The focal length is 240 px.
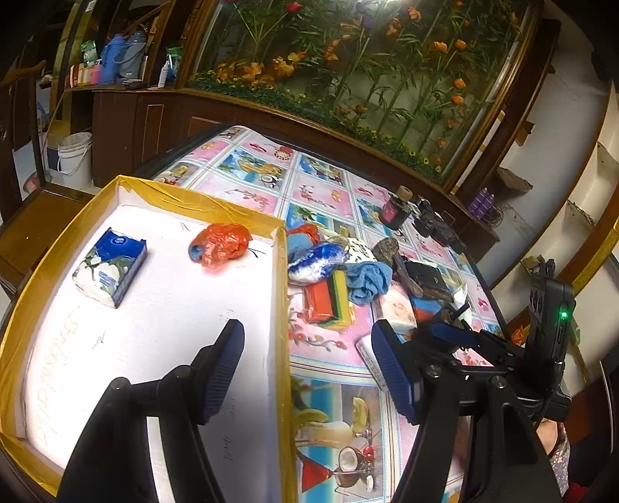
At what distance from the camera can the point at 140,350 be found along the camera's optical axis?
14.9cm

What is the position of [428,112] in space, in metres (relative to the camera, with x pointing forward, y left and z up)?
(1.130, -0.742, 0.916)

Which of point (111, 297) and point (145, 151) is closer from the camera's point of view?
point (111, 297)

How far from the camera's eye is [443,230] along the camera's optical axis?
58.3 centimetres

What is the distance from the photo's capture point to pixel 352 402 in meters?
0.198

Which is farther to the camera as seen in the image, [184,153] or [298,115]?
[298,115]

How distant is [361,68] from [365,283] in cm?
131.2

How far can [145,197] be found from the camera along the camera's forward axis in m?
0.239

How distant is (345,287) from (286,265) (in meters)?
0.087

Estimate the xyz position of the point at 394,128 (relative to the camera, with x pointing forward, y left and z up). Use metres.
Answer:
(1.227, -0.523, 0.806)

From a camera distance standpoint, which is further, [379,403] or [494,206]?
[494,206]

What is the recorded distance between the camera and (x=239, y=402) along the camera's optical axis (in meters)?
0.160

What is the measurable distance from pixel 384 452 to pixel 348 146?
134.0 centimetres

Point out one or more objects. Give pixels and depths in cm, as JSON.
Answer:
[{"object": "yellow-rimmed tray", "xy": [128, 185], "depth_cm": 22.0}, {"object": "blue-and-white tissue pack", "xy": [110, 267], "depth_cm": 15.4}, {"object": "crumpled red plastic bag", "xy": [219, 243], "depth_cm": 22.8}]

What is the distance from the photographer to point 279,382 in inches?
6.53

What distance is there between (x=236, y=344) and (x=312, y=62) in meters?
1.393

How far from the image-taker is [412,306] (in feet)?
1.020

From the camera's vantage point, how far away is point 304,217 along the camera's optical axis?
394mm
